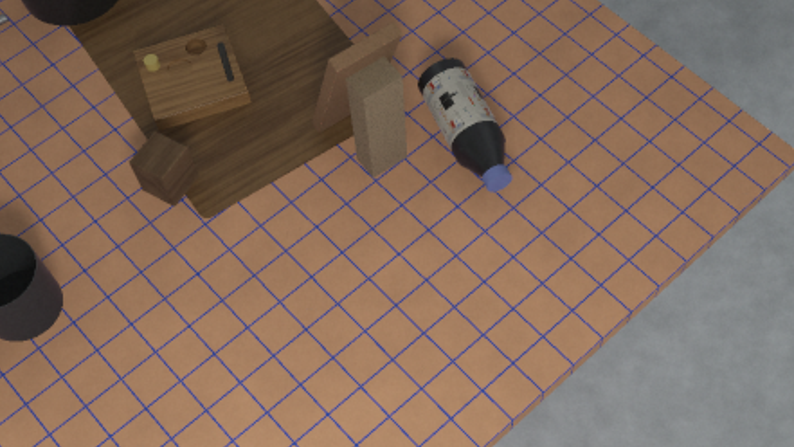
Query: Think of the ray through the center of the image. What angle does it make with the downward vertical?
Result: ~30°
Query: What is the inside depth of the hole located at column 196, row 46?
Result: ~1.2 cm
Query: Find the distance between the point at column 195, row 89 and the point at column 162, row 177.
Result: ~14.8 cm
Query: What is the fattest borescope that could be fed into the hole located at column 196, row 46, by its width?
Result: ~2.5 cm
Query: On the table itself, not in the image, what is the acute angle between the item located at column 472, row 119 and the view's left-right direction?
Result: ~68°
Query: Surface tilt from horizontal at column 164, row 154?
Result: ~1°
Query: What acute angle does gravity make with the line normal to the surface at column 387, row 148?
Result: ~90°
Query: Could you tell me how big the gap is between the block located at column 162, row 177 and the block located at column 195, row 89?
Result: ~4.3 cm
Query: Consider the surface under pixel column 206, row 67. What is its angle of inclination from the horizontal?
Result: ~0°
